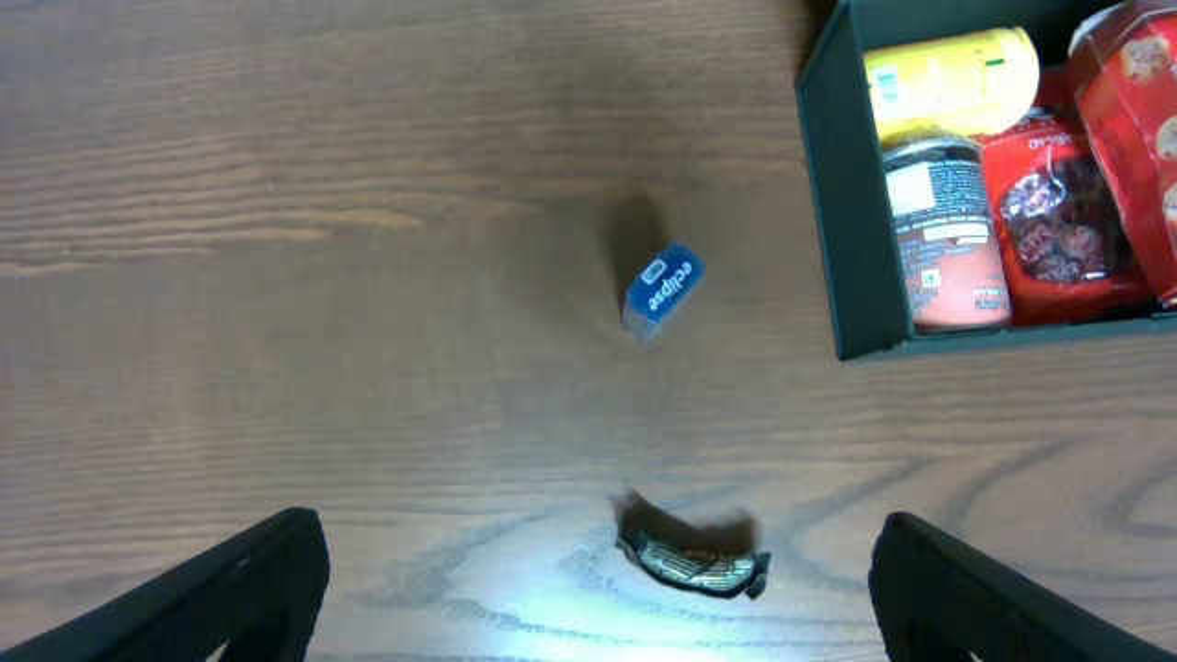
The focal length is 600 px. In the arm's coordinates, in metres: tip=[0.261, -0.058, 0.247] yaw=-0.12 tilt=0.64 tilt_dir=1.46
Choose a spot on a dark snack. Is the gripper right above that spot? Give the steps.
Dark snack: pixel (721, 576)
Going straight down, the gripper lands at: (594, 470)
Gap right in the picture ≈ 0.066 m
Gap up in the picture ≈ -0.053 m
Picture right, in the arm's axes = (cos(yaw), sin(yaw)) = (cos(-0.12), sin(-0.12)) = (0.993, -0.120)
Picture up, in the arm's axes = (-sin(yaw), cos(yaw)) = (0.120, 0.993)
Move = gap right × picture right + gap up × picture up = 0.066 × (0.993, -0.120) + (-0.053) × (0.120, 0.993) = (0.059, -0.061) m
New position = tip + move = (0.261, -0.058) + (0.059, -0.061) = (0.320, -0.119) m
Distance to move = √(0.059² + (-0.061)²) = 0.085 m
Lined up (within 0.02 m)? 0.085 ≥ 0.02, so no
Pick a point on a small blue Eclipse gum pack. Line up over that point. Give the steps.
Small blue Eclipse gum pack: pixel (659, 287)
Going straight down, the gripper lands at: (594, 470)
Gap right in the picture ≈ 0.030 m
Gap up in the picture ≈ 0.088 m
Picture right, in the arm's axes = (cos(yaw), sin(yaw)) = (cos(-0.12), sin(-0.12)) = (0.993, -0.120)
Picture up, in the arm's axes = (-sin(yaw), cos(yaw)) = (0.120, 0.993)
Move = gap right × picture right + gap up × picture up = 0.030 × (0.993, -0.120) + 0.088 × (0.120, 0.993) = (0.040, 0.084) m
New position = tip + move = (0.261, -0.058) + (0.040, 0.084) = (0.301, 0.026) m
Distance to move = √(0.040² + 0.084²) = 0.093 m
Lined up before the move (within 0.02 m)? 0.093 ≥ 0.02, so no
